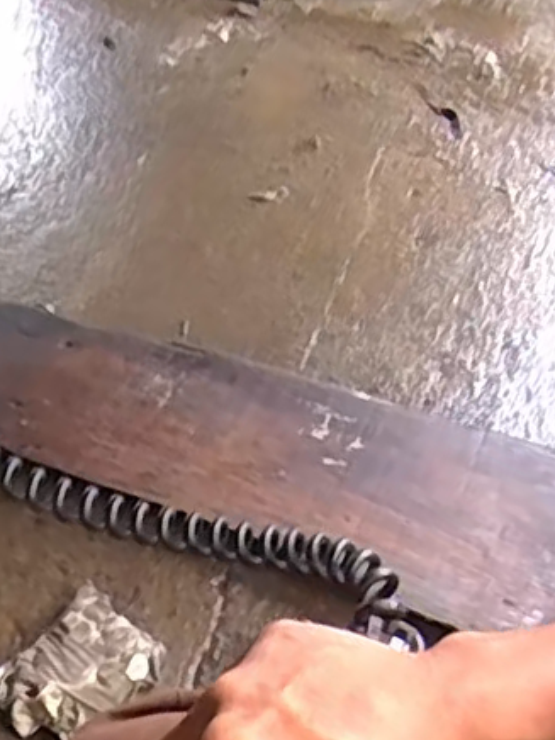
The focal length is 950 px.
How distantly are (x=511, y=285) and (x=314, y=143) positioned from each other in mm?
500

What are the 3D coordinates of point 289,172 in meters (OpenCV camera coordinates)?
(0.021, -0.337, 1.650)

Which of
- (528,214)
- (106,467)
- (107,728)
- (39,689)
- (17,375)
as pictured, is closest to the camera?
(107,728)

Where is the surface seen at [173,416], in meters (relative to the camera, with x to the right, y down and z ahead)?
(-0.115, 0.052, 1.060)

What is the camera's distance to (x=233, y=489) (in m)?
0.98

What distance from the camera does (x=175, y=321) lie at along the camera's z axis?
4.138ft

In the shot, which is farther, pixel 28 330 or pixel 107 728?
pixel 28 330

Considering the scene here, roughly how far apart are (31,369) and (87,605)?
0.34 m

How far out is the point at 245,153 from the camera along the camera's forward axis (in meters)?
1.66

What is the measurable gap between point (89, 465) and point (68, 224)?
0.57 metres

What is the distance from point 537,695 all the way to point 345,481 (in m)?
0.67

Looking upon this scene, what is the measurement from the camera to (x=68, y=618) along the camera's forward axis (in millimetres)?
865

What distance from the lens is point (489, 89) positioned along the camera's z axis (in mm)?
1931

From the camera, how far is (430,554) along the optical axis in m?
0.92

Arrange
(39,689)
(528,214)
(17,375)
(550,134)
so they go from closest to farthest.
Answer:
(39,689)
(17,375)
(528,214)
(550,134)

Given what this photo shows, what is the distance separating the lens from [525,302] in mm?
1327

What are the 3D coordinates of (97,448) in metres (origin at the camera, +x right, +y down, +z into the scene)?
(-0.195, 0.086, 1.032)

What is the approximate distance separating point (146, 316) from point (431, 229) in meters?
0.49

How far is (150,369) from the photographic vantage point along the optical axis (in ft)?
3.69

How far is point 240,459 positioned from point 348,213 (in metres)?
0.62

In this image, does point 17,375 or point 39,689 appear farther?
point 17,375

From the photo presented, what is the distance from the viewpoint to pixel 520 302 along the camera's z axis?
1.33 metres

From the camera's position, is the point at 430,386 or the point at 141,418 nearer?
the point at 141,418
